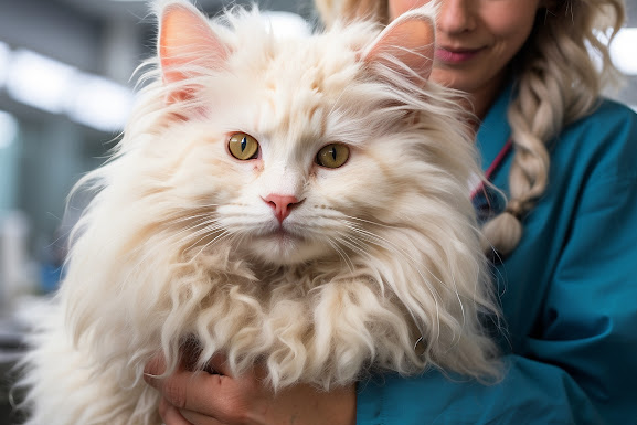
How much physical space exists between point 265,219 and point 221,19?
0.52m

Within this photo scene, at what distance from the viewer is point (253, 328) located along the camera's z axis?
1118mm

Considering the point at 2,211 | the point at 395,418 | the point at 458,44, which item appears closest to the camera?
the point at 395,418

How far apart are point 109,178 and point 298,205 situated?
1.37ft

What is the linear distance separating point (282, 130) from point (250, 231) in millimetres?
175

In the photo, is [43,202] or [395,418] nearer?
[395,418]

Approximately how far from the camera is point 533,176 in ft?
4.67

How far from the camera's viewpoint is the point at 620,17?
1628mm

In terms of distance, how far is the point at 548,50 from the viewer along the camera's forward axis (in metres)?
1.63

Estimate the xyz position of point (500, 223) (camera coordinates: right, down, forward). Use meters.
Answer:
(0.38, 0.02, 1.38)

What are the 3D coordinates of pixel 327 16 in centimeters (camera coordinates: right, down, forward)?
(2, -54, 183)

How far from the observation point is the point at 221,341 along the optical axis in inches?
43.7

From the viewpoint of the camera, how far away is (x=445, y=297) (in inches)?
45.0

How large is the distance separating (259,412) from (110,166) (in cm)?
53

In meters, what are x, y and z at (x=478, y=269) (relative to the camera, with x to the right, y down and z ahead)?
(0.28, 0.10, 1.17)

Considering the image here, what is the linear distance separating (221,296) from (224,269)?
5 centimetres

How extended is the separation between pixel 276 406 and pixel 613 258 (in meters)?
0.76

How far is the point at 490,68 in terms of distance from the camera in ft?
5.14

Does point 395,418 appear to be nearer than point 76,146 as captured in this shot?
Yes

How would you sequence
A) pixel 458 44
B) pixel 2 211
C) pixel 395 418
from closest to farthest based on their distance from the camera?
pixel 395 418 → pixel 458 44 → pixel 2 211

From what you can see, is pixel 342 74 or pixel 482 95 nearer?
pixel 342 74

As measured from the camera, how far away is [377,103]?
1207mm

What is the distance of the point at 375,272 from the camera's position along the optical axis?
1.13m
